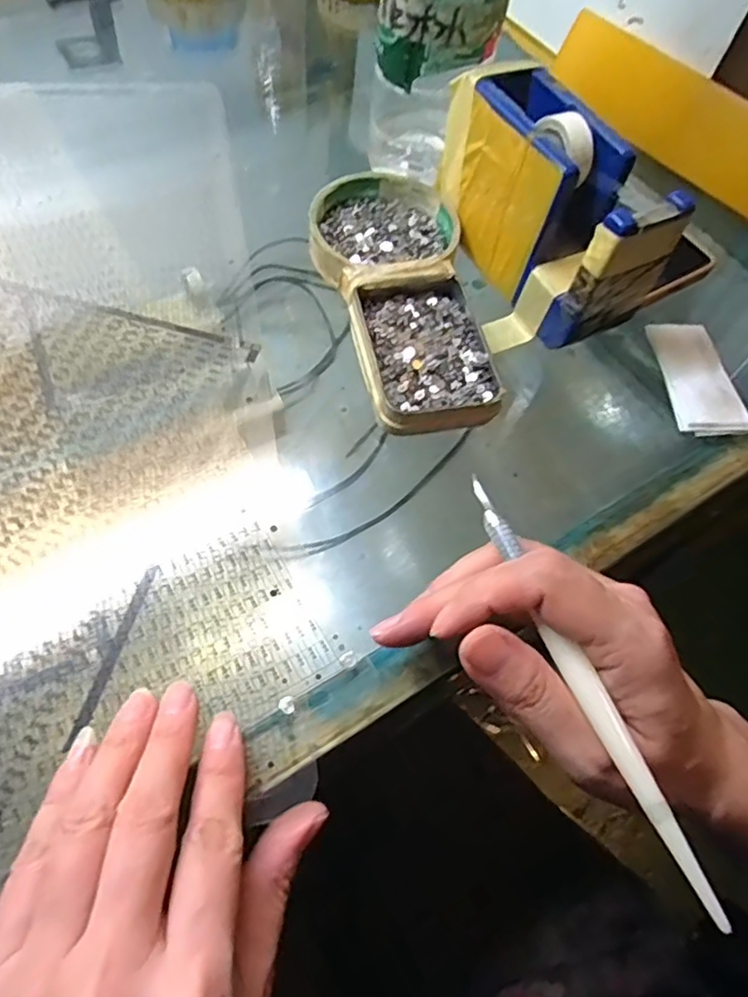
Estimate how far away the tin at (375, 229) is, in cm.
34.7
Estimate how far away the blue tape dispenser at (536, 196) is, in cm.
32.6
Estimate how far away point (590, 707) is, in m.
0.199
